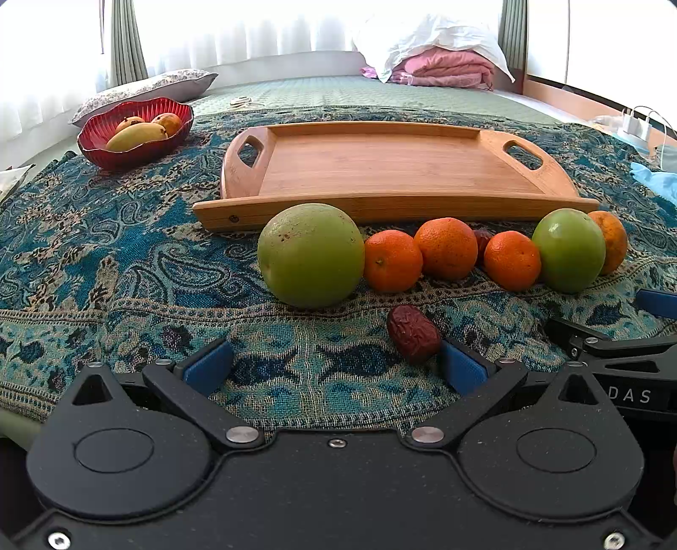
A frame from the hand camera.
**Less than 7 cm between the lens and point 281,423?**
No

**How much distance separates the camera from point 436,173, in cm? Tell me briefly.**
The distance from the camera to point 436,173 is 31.4 cm.

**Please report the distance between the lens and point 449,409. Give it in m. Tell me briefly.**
Relative to the camera, point 449,409 sits at a depth of 0.068 m.

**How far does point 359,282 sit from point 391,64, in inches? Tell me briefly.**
From point 391,64 to point 359,282 it is 55.5 in.

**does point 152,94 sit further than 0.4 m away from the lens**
Yes

